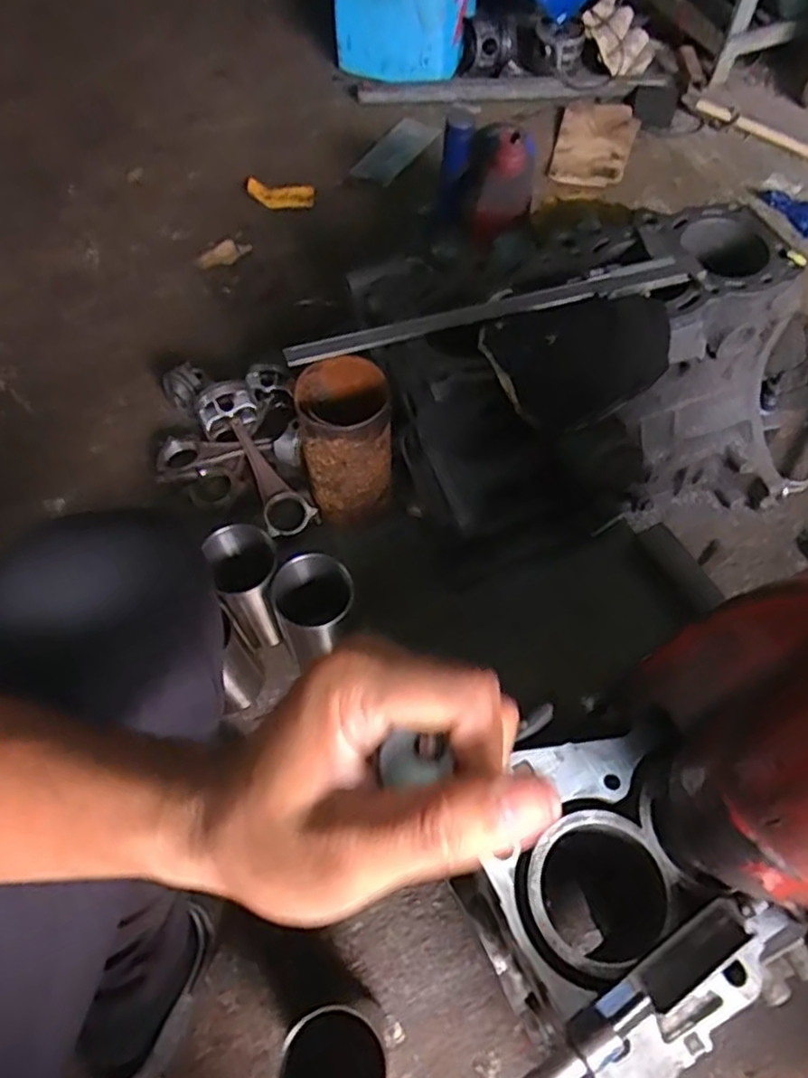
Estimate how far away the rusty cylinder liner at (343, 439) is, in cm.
78.5
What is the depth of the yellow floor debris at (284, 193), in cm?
114.0
